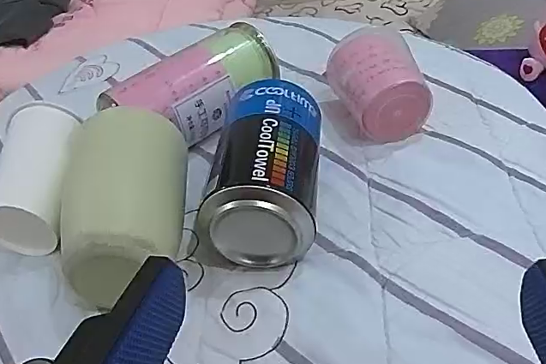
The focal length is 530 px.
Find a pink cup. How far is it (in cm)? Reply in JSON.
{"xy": [371, 69], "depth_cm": 37.0}
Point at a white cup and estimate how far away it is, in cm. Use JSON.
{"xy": [24, 205], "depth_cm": 27.1}
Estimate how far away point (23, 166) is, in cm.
28.8
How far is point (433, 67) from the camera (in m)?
0.466
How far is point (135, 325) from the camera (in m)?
0.089
